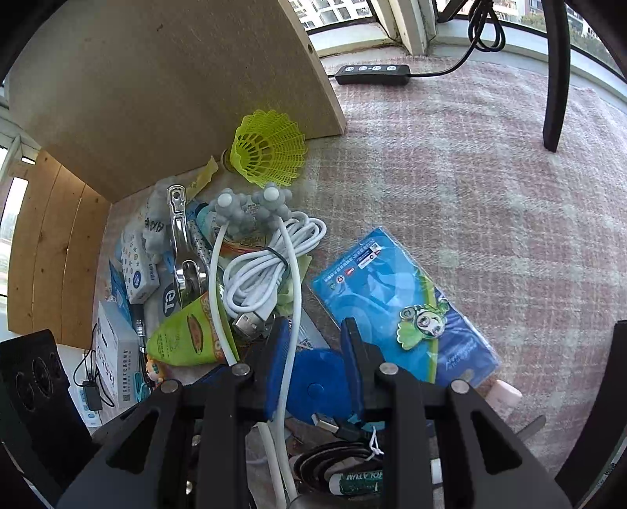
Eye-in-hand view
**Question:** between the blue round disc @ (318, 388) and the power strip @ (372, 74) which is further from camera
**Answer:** the power strip

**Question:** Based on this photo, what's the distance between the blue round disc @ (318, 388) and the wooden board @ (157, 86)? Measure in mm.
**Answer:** 257 millimetres

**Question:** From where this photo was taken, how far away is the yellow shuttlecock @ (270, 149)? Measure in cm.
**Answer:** 17.0 centimetres

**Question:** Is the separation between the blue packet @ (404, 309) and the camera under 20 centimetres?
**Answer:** yep

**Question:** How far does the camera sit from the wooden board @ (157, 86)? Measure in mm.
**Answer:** 130 millimetres

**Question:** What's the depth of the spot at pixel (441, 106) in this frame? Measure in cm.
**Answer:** 13.8 centimetres

